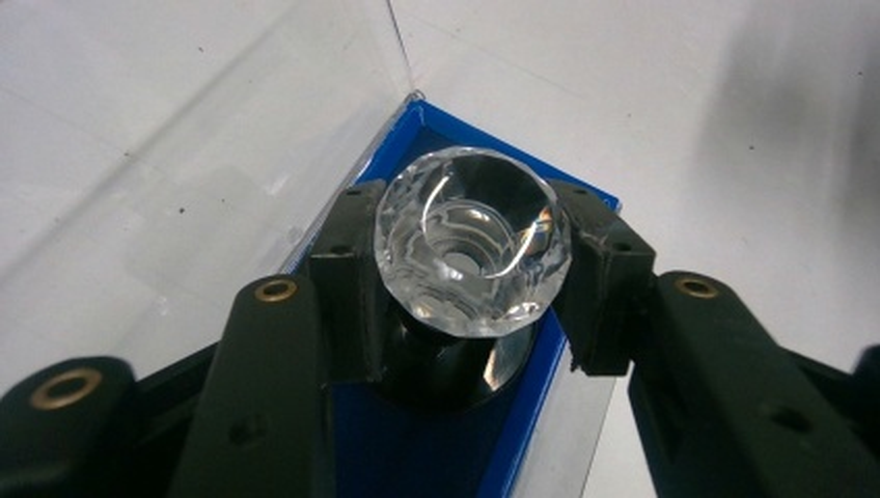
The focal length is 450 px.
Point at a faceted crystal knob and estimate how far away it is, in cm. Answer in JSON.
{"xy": [472, 225], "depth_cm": 10.2}
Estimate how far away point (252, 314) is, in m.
0.07
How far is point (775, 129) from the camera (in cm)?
20.7
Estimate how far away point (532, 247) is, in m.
0.10
